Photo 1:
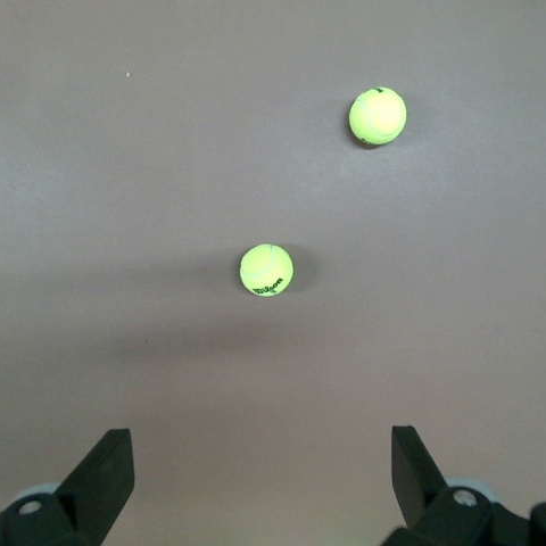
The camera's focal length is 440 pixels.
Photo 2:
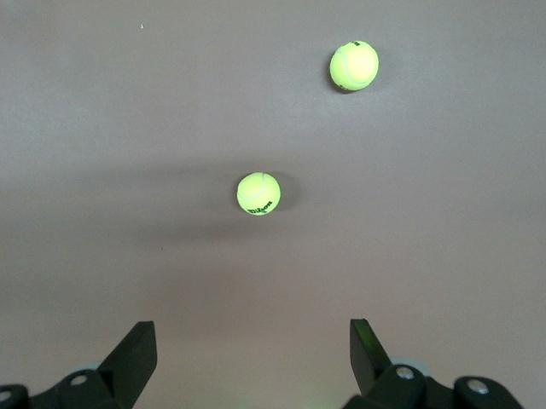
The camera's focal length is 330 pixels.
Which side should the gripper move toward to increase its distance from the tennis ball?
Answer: left
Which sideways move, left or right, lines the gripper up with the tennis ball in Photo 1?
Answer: right
